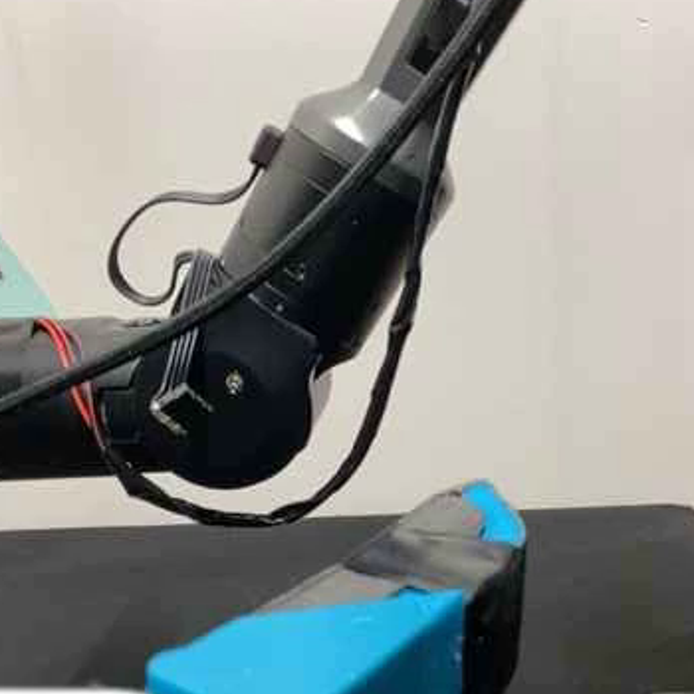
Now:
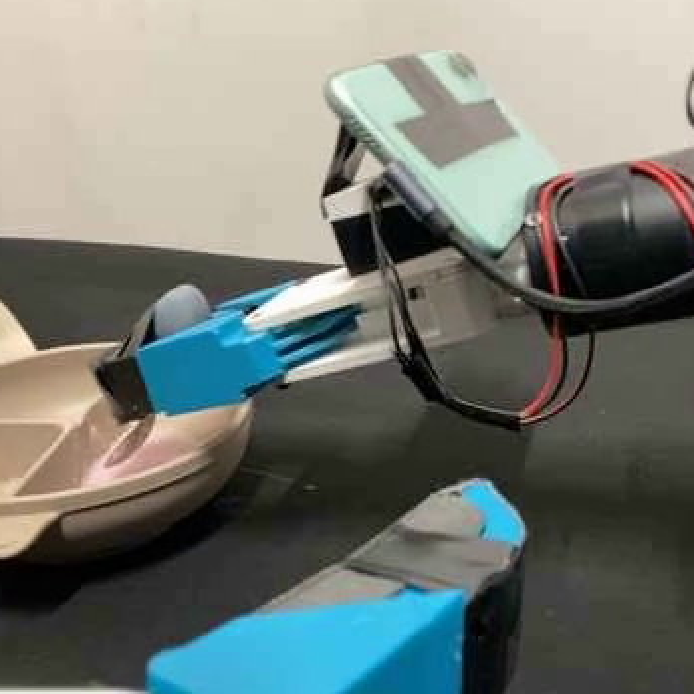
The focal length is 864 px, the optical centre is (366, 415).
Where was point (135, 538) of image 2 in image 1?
out of view
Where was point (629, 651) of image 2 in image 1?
out of view
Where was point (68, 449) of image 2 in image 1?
out of view
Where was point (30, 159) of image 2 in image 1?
out of view
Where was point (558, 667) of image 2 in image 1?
out of view
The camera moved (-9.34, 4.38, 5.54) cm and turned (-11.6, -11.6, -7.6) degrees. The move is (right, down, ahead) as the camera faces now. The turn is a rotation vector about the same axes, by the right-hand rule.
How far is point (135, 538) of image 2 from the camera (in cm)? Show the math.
In image 1: out of view, so can't triangulate
Depth ~ 39.2 cm
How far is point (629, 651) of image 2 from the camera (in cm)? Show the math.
In image 1: out of view, so can't triangulate
Depth ~ 33.6 cm
